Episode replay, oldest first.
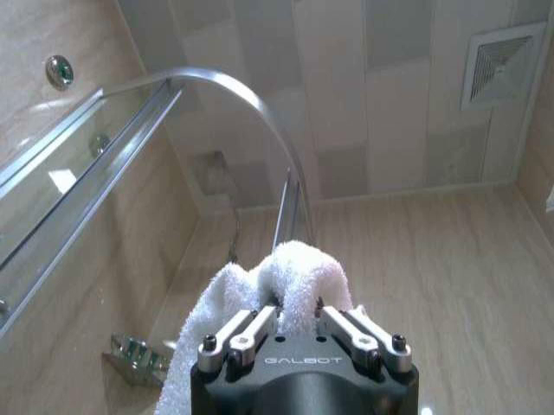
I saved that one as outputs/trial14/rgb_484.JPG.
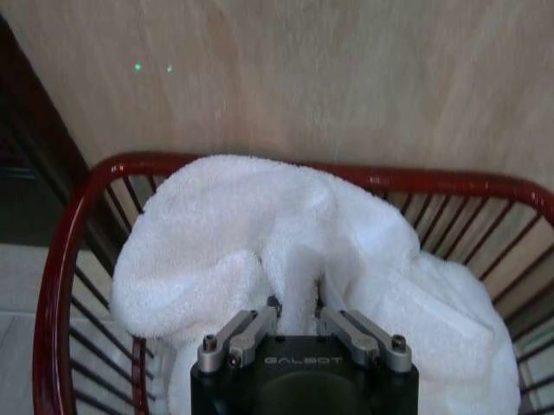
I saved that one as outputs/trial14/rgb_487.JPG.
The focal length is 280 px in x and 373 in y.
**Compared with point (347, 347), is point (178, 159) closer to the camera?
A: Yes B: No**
B: No

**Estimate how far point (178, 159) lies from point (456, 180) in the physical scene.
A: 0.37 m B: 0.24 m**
B: 0.24 m

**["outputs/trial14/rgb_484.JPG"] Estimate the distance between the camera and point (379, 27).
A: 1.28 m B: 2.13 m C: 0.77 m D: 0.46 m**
A: 1.28 m

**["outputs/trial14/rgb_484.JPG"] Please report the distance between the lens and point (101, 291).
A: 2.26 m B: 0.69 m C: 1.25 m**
C: 1.25 m

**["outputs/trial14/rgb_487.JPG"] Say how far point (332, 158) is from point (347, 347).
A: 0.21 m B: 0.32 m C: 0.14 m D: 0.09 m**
C: 0.14 m

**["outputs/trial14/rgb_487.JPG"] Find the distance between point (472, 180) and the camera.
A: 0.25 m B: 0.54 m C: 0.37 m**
A: 0.25 m

